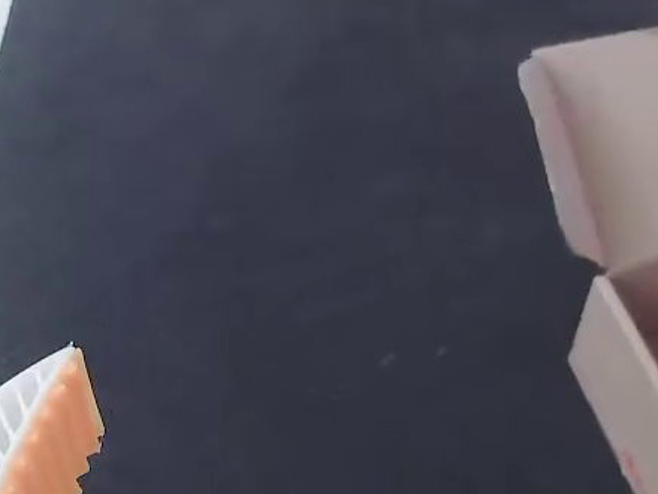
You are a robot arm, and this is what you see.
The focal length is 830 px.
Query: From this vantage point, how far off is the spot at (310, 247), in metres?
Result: 0.525 metres
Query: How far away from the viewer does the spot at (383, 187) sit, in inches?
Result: 21.8 inches
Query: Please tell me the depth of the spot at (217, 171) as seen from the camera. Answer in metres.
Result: 0.576 metres
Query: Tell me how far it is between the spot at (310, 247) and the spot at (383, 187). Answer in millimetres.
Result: 69 millimetres
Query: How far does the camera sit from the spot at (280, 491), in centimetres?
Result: 42.5 centimetres
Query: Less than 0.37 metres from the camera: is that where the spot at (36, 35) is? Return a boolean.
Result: False
